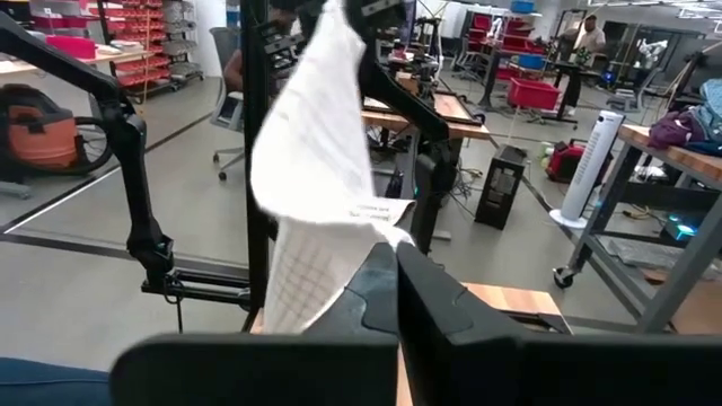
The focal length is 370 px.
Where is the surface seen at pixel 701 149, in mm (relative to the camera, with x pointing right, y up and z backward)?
(1365, 206, -1445)

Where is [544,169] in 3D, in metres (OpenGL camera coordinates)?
(1.962, 0.333, -3.867)

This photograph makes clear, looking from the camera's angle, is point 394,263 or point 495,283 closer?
point 394,263

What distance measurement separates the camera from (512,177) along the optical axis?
2.582m

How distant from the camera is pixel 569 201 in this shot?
2.886 meters

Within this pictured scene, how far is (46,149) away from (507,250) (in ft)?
10.547

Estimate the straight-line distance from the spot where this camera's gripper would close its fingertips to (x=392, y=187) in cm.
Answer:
294.6

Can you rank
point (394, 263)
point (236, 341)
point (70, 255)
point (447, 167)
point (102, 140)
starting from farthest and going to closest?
1. point (102, 140)
2. point (70, 255)
3. point (447, 167)
4. point (394, 263)
5. point (236, 341)

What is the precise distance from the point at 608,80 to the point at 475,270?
440.6 centimetres

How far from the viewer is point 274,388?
1.36 inches

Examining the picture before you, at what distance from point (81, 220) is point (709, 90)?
328.9 cm

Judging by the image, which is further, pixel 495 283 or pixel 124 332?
pixel 495 283

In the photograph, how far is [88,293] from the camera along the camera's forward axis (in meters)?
1.712

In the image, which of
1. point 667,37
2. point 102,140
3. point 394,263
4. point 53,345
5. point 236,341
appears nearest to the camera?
point 236,341

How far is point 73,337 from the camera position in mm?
1496

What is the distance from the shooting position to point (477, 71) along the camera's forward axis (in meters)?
5.784

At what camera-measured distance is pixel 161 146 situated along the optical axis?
333.5cm

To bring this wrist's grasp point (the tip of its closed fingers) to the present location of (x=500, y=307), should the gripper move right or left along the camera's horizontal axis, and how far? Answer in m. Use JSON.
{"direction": "right", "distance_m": 0.359}

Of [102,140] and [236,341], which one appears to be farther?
[102,140]

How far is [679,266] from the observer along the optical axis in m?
1.445

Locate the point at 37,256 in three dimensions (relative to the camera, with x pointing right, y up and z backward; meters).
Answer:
(-1.687, -0.292, -1.893)

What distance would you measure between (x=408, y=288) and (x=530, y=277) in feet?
8.062

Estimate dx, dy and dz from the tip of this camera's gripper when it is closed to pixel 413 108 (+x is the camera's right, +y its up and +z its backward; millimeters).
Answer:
(77, 170, -491)

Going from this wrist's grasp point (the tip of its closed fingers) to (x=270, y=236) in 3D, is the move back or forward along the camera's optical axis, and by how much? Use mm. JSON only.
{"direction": "forward", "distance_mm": 661}

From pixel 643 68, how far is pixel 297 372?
6.152 meters

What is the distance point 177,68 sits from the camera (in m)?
4.934

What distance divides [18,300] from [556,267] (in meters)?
2.926
